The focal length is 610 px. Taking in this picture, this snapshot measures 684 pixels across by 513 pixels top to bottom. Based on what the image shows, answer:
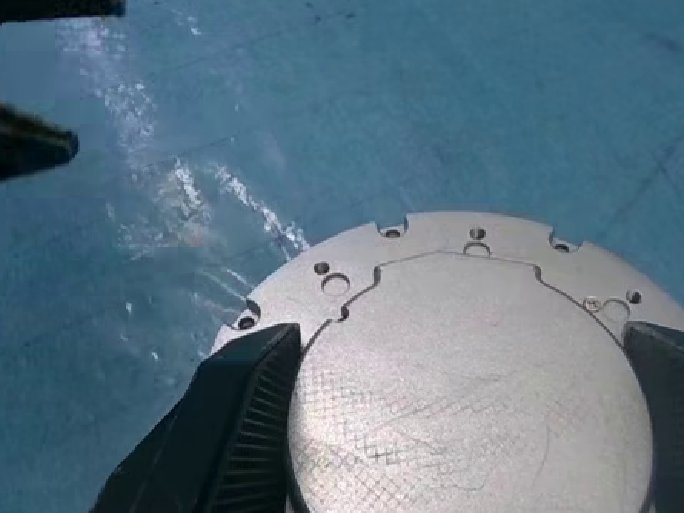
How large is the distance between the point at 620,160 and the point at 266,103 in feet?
0.35

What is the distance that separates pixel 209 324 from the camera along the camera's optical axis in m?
0.15

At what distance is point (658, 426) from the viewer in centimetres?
8.8

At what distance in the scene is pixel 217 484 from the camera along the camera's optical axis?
66 mm

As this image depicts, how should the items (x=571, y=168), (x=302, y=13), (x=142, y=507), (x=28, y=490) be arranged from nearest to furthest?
1. (x=142, y=507)
2. (x=28, y=490)
3. (x=571, y=168)
4. (x=302, y=13)

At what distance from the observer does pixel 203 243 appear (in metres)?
0.16

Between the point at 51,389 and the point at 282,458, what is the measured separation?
2.98 inches

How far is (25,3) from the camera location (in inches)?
4.93

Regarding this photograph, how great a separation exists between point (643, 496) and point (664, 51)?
168 mm

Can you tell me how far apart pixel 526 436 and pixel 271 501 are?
1.49 inches

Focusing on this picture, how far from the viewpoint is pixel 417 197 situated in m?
0.17

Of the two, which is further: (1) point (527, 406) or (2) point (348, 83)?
(2) point (348, 83)

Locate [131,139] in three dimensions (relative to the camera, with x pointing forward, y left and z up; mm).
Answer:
(181, 60, 34)

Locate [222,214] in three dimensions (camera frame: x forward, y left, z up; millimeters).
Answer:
(166, 32, 11)

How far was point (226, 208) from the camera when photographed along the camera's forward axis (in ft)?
0.55

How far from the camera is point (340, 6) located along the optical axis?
8.33 inches

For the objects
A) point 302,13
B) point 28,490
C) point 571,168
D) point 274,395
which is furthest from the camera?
point 302,13

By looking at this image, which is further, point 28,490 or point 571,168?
point 571,168

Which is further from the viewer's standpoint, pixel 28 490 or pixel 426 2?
pixel 426 2

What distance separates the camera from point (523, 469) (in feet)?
0.28

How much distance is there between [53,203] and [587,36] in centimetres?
17.5

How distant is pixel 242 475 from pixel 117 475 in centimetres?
1.4

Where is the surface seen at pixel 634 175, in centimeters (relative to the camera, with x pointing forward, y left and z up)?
(16.9, -8.4, 2.3)
